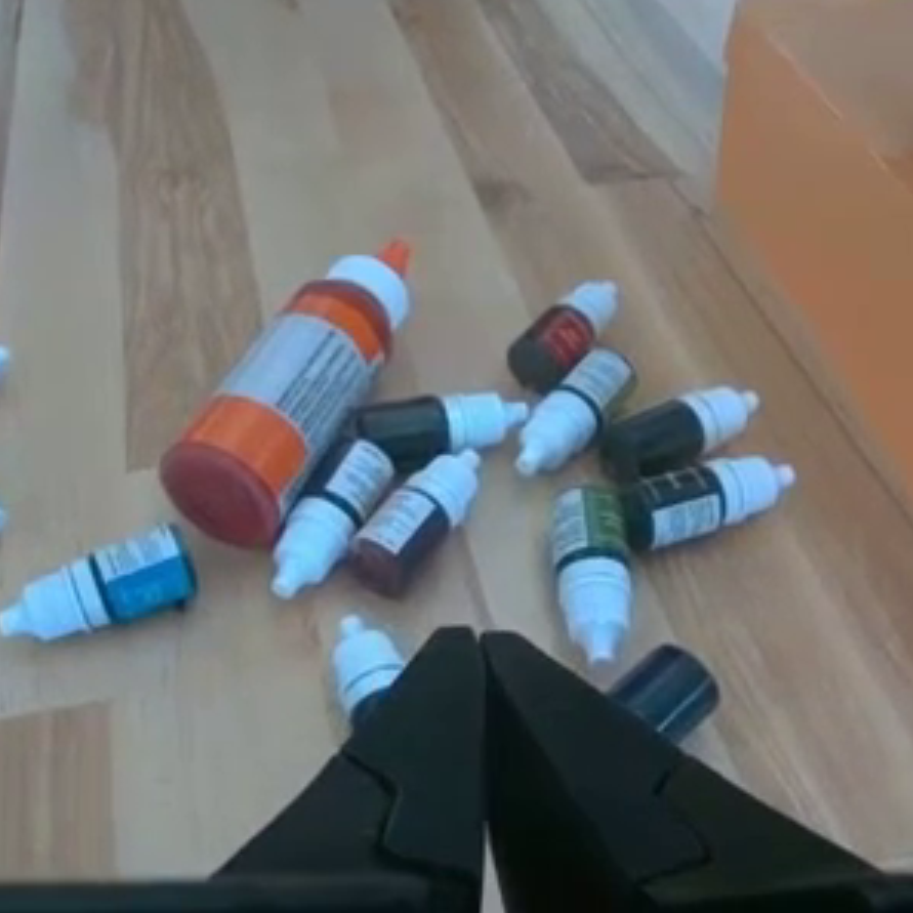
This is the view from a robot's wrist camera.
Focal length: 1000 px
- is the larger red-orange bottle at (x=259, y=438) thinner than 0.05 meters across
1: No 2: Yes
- 2
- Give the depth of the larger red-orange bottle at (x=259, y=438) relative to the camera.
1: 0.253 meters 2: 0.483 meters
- 1
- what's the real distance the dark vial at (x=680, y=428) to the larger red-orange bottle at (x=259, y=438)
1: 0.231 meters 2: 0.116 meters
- 2
